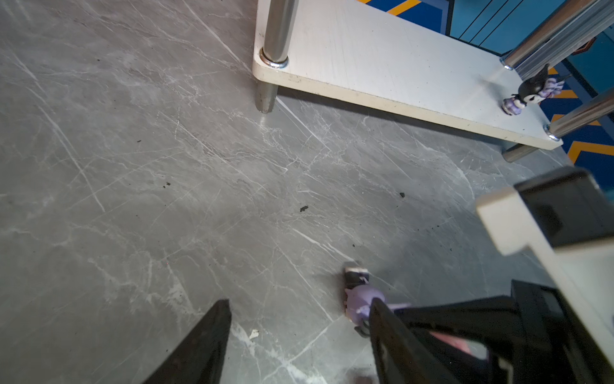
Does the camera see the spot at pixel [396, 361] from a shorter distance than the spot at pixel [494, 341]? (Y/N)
Y.
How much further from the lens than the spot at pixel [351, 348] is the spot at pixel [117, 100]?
Around 1.2 inches.
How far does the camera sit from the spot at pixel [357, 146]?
Around 11.8 inches.
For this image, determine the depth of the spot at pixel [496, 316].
Around 5.3 inches.
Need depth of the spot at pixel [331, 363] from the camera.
Around 7.3 inches.
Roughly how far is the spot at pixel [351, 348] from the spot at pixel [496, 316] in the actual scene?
Around 4.5 inches.
